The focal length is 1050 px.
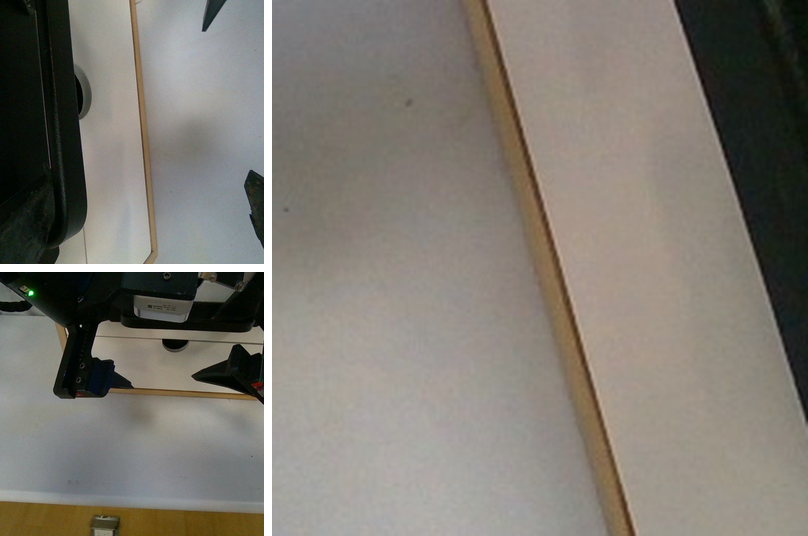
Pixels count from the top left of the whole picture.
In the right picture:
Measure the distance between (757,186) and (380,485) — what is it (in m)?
0.157

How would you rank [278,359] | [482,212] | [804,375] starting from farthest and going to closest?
[482,212], [278,359], [804,375]

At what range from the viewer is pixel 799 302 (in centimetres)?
9.0

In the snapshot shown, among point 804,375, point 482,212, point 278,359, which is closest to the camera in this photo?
point 804,375

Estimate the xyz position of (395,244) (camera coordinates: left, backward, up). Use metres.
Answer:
(0.034, -0.242, 0.006)

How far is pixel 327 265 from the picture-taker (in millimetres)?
235

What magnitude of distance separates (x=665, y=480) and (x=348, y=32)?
5.05 inches

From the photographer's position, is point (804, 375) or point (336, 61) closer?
point (804, 375)

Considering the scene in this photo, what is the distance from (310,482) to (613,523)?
6.9 cm

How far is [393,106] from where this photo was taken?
249mm

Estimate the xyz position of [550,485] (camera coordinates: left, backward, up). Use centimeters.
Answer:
(-0.2, -24.1, -5.0)

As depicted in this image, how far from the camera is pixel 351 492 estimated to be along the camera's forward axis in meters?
0.226

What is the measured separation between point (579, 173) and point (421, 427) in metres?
0.068

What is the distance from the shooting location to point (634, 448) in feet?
0.724

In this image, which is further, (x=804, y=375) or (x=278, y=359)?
(x=278, y=359)

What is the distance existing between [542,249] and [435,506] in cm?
6.3

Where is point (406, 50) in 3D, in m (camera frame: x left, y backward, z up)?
(0.033, -0.253, 0.053)

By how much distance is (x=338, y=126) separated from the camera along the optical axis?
0.243m

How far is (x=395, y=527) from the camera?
228 mm

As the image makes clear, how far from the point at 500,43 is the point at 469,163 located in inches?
1.17

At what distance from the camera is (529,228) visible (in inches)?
9.72

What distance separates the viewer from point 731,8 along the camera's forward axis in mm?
89
